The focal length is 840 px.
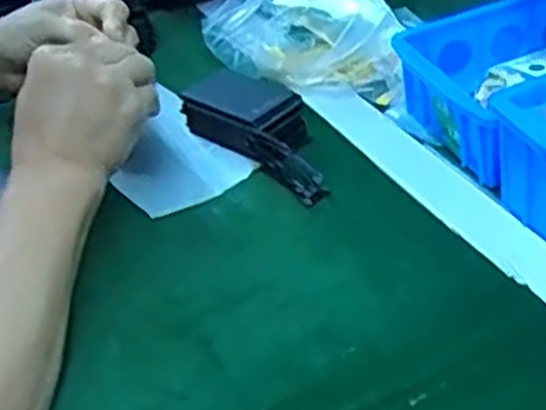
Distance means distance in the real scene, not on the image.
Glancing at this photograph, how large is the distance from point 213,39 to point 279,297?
31.4cm

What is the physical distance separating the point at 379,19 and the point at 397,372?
0.323m

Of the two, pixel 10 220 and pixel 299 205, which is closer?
pixel 10 220

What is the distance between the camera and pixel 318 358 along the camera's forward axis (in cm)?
45.7

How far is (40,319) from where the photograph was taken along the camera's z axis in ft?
1.435

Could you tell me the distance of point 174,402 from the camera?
448 millimetres

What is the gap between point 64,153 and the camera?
0.526 meters

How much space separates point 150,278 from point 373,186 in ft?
0.552

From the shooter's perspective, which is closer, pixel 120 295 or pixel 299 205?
pixel 120 295

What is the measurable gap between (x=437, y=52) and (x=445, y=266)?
19.7cm

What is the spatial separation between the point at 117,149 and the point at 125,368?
0.139 metres

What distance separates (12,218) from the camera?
0.499 metres

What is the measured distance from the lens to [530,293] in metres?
0.465

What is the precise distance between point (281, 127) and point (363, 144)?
0.204 feet

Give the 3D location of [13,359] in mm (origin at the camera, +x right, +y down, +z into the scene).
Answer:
(-119, 73, 416)

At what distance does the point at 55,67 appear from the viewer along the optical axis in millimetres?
530

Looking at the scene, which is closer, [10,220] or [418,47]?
[10,220]

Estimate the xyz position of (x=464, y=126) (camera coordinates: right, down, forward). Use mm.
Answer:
(128, -53, 555)

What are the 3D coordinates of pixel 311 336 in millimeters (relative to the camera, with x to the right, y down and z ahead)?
(22, 74, 473)

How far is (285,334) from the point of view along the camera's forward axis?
1.561 ft

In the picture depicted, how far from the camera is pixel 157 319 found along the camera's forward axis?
49.7 cm
